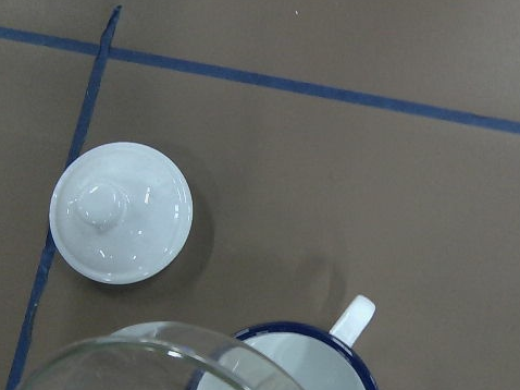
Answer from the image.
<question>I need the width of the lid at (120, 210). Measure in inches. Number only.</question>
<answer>4.2</answer>
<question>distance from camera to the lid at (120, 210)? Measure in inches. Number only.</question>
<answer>14.7</answer>
